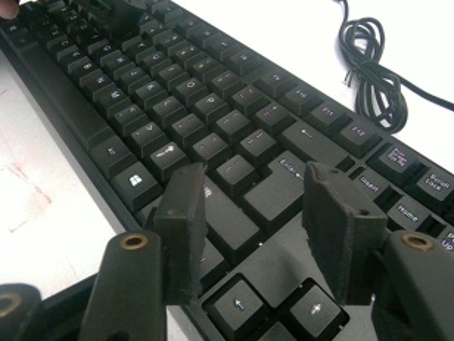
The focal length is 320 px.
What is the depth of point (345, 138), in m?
0.156
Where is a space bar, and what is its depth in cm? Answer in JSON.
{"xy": [83, 118], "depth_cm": 17.7}
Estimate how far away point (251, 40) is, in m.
0.251
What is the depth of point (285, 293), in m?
0.118
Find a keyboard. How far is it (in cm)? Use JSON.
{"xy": [161, 96], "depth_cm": 18.4}
